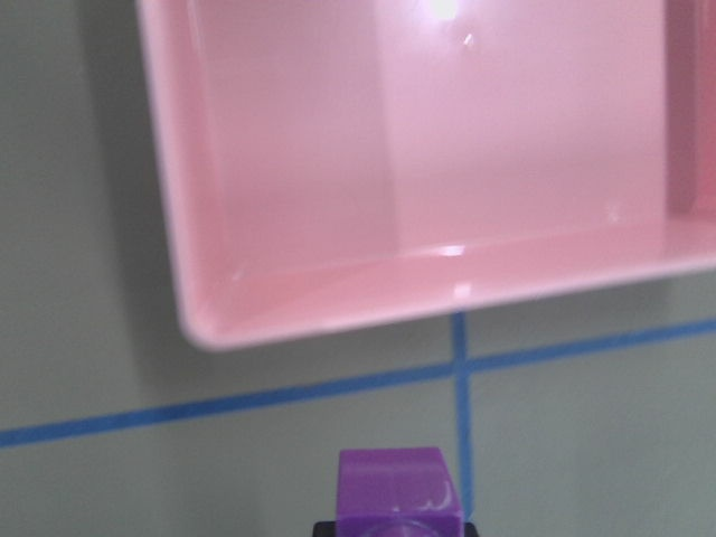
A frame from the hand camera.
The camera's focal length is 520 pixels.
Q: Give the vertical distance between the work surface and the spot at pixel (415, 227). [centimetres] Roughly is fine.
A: 0
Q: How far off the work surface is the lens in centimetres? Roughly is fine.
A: 31
